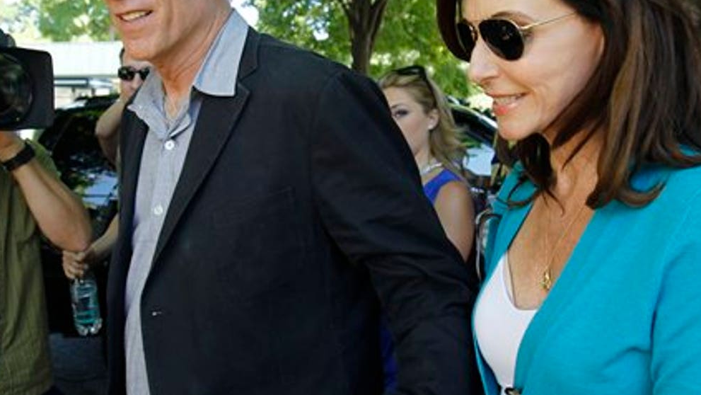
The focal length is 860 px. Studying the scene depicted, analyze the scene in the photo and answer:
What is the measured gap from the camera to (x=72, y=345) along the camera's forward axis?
7163 millimetres

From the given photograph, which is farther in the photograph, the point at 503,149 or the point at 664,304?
the point at 503,149

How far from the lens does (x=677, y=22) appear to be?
1.40 metres

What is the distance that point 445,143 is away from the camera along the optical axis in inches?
159

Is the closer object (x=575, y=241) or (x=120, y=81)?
(x=575, y=241)

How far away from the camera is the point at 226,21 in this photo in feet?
6.35

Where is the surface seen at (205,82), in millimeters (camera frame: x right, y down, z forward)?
(-305, -242, 1832)

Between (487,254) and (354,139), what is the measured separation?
1.28 feet

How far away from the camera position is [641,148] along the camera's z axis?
1.37m

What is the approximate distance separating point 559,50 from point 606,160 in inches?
7.8

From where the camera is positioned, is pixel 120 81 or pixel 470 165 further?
pixel 470 165

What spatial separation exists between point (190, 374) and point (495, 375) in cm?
63

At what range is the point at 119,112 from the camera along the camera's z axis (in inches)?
170

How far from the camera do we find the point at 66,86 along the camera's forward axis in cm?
3067

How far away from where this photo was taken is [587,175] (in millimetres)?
1577

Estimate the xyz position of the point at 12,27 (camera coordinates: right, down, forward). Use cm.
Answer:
(-1823, -914, 4721)

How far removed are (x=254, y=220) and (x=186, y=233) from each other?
0.15m

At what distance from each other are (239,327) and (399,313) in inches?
13.0

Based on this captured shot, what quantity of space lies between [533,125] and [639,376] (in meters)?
0.46

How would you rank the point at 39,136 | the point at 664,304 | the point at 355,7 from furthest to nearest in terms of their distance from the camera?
the point at 355,7 > the point at 39,136 > the point at 664,304

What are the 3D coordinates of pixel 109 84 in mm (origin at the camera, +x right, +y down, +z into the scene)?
(-8571, -4023, 31105)

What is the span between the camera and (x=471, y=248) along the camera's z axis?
3.42 meters

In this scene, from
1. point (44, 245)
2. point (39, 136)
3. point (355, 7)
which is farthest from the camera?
point (355, 7)
